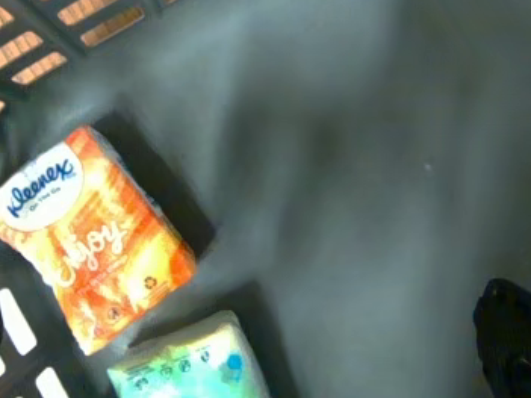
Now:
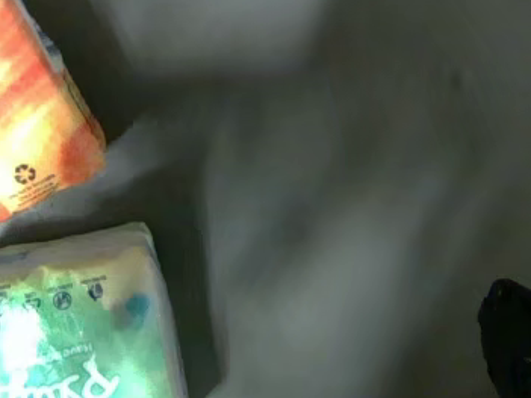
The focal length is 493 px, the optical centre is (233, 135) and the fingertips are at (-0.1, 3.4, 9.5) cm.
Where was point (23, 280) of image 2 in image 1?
[158, 356]
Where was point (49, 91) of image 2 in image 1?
[156, 228]
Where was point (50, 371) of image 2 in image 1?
out of view
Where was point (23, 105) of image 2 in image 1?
[143, 240]
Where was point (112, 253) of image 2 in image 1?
[212, 329]
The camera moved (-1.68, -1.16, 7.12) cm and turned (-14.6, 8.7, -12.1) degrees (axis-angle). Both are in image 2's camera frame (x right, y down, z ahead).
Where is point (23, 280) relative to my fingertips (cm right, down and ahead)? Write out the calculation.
Match in image 1: (158, 356)
Lens distortion: small
Corrected for the turn = (158, 356) rotated by (14.6, -8.7, 12.1) degrees = (57, 197)
Parallax in y = 197 - 280 = -83 px
Pixels from centre = 197 - 135 = 62 px
Depth = (focal length · move down - pixels from centre · move ahead) / parallax = (493 · (-1.16) - 62 · 7.12) / (-83) = (-571.88 - 441.44) / (-83) = -1013.32 / (-83) = 12.2 cm
Right of the camera = (x - centre x) · depth / focal length = (23 - 233) · 12.2 / 493 = -5.2 cm
Down from the camera = (y - centre y) · depth / focal length = (280 - 135) · 12.2 / 493 = 3.6 cm
From the fingertips = (right, down, depth) - fingertips = (-5.2, 3.6, 12.2) - (-0.1, 3.4, 9.5) = (-5.1, 0.2, 2.7) cm
Is that point where the fingertips would close? no
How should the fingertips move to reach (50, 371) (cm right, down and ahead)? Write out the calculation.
Match in image 1: out of view, so can't triangulate
Estimated depth ≈ 12.5 cm
Right of the camera = (x - centre x) · depth / focal length = (50 - 233) · 12.5 / 493 = -4.6 cm
Down from the camera = (y - centre y) · depth / focal length = (371 - 135) · 12.5 / 493 = 6.0 cm
From the fingertips = (right, down, depth) - fingertips = (-4.6, 6.0, 12.5) - (-0.1, 3.4, 9.5) = (-4.5, 2.6, 3.0) cm
Is that point where the fingertips would close? no
